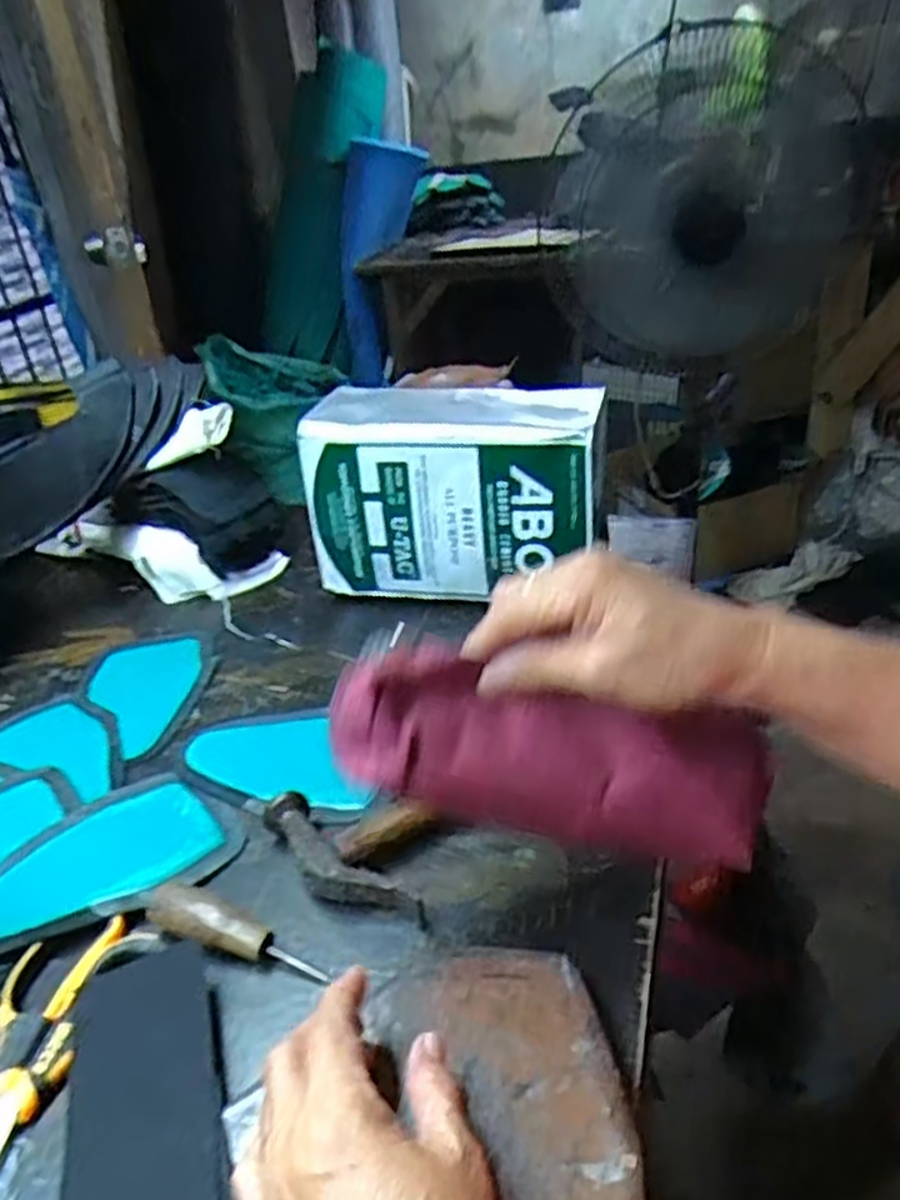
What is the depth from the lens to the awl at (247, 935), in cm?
44.5
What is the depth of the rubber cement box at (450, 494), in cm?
70.6
